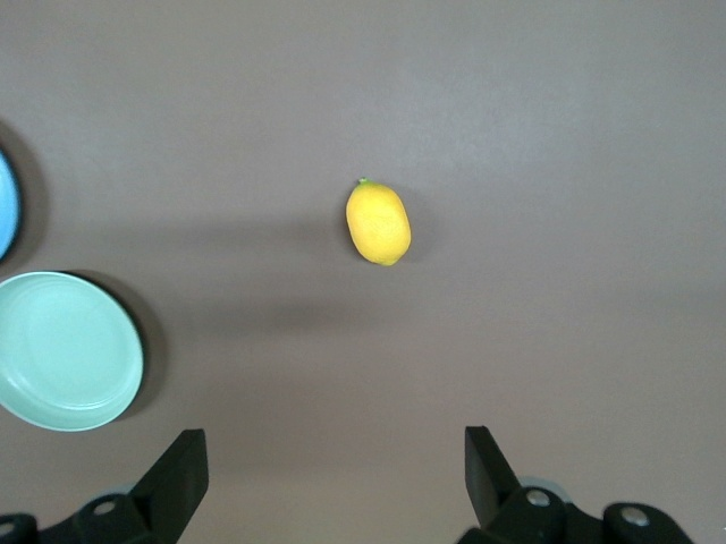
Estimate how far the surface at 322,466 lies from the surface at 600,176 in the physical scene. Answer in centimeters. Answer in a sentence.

The vector from the surface at 600,176 to the surface at 322,466 has a length of 47.2 cm.

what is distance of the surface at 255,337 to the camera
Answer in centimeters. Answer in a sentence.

Measured from the camera, the surface at 255,337 is 51.9 cm away.

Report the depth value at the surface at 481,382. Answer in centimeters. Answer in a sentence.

The depth of the surface at 481,382 is 52.2 cm.

